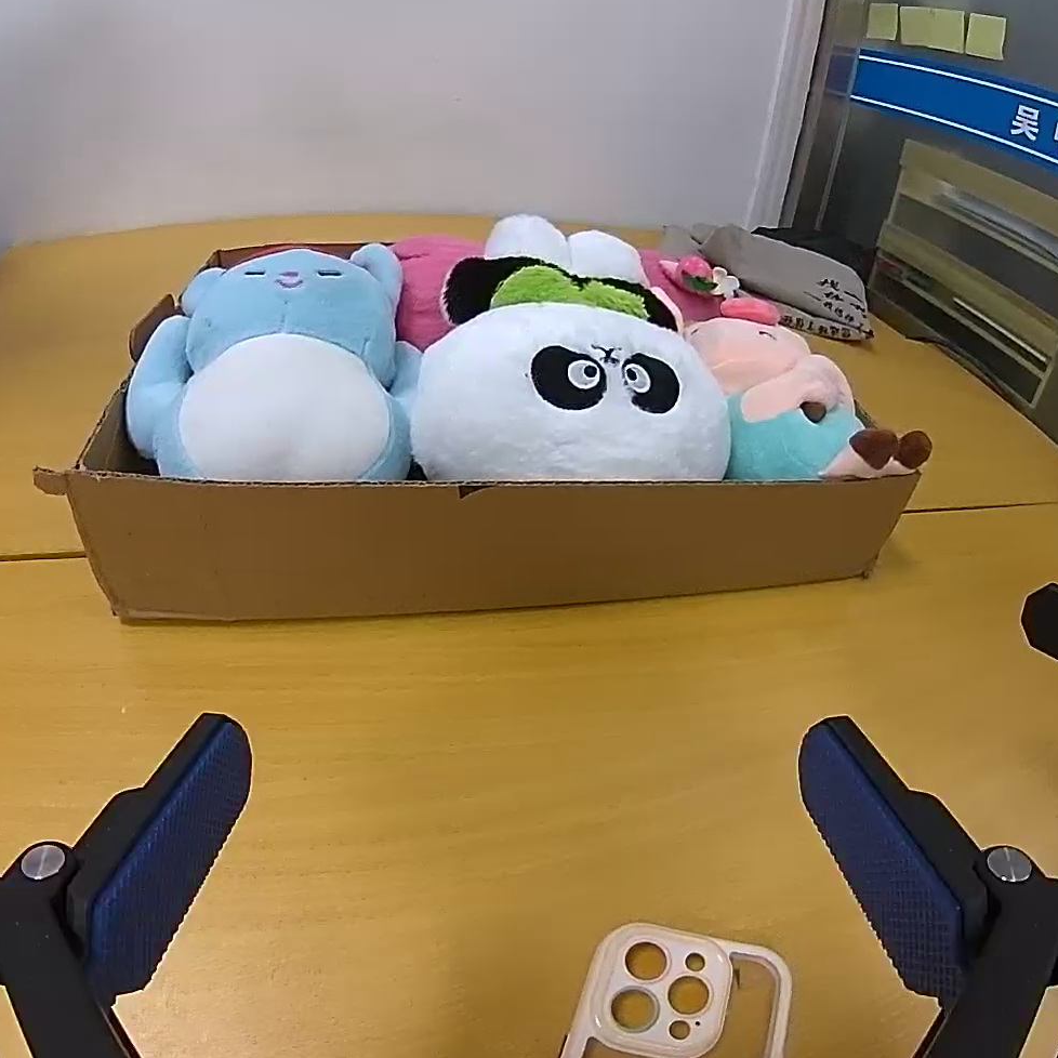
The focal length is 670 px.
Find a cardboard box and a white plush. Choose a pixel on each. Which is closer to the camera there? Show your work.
Cardboard box: at (170, 547), depth ≈ 26.6 cm
White plush: at (537, 392), depth ≈ 30.4 cm
Compare the depths: 26.6 < 30.4
Closer to the camera: cardboard box
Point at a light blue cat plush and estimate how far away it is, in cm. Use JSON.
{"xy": [285, 372], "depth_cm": 29.6}
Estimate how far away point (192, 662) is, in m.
0.28
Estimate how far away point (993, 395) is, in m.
0.76
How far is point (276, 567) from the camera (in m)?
0.28
